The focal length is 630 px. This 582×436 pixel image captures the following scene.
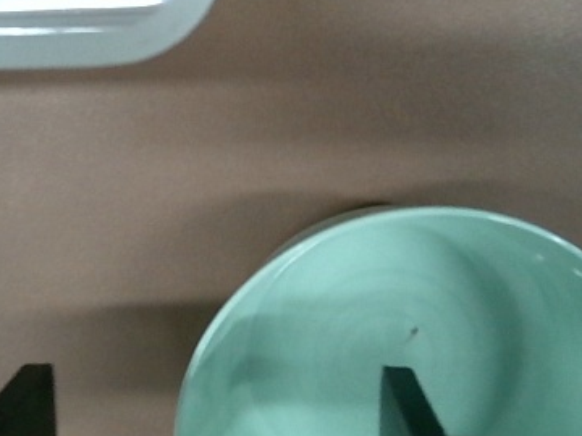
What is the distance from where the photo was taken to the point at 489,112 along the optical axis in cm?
18.2

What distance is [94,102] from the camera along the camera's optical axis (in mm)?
172

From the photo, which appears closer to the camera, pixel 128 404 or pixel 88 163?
pixel 88 163

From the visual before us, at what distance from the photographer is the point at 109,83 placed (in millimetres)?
170

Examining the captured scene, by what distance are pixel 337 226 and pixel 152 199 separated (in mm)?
57

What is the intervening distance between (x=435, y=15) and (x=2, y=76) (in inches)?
4.80

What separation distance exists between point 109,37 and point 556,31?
0.125 m

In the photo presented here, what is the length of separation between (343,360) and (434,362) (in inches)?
1.12

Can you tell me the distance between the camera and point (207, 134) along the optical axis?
177mm

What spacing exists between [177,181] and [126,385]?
6.7 centimetres

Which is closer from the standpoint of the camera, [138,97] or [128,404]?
[138,97]

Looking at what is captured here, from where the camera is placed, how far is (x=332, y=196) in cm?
18.5

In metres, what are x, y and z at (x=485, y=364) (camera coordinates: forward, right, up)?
(0.203, 0.061, -0.045)

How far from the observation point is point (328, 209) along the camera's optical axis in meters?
0.186

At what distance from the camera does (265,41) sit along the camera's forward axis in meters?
0.171

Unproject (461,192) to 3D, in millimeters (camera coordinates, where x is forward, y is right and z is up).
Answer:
(188, 50, 8)

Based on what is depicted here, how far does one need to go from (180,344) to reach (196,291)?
0.060 ft

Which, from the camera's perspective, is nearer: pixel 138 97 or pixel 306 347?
pixel 138 97

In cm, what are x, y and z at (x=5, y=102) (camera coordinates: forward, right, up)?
(16.9, -8.0, 3.2)

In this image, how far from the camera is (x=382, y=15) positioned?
0.563 ft

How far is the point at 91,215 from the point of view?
0.592ft
